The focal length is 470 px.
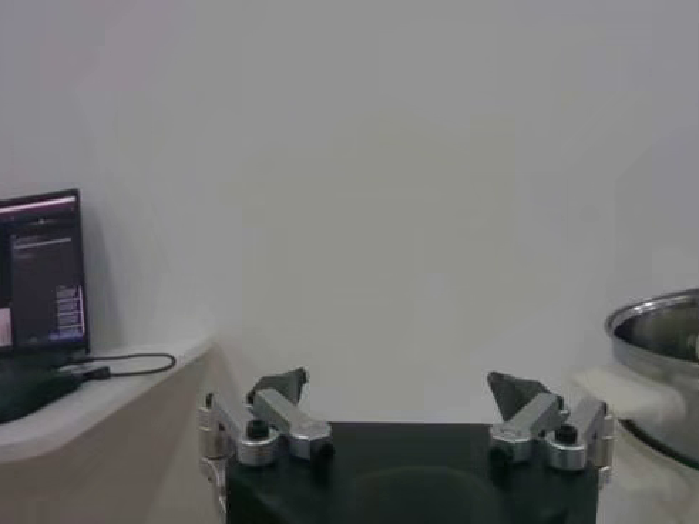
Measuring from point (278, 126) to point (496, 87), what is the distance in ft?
1.069

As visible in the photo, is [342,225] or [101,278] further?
[101,278]

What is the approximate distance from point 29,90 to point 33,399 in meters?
0.521

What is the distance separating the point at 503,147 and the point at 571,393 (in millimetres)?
382

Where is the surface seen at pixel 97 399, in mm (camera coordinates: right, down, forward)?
(-263, 144, 504)

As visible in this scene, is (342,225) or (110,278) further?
(110,278)

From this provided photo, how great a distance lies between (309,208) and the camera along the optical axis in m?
0.716

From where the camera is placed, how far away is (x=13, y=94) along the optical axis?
76.4cm

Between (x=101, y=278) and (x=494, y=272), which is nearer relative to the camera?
(x=494, y=272)

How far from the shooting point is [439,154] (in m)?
0.683

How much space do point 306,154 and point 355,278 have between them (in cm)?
20.0

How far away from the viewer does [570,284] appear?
2.191ft

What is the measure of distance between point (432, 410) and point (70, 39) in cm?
79.8

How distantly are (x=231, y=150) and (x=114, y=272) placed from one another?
27.1 centimetres

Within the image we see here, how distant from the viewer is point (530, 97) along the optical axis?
0.657 meters

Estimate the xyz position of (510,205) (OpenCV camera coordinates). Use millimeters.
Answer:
(237, -82, 673)

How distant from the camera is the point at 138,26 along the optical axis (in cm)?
73.1

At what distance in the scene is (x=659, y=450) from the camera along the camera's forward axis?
32.8cm

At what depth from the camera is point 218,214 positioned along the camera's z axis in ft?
2.415

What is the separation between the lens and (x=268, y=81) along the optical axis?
711mm

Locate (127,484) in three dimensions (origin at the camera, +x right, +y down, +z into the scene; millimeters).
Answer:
(-371, 373, 803)
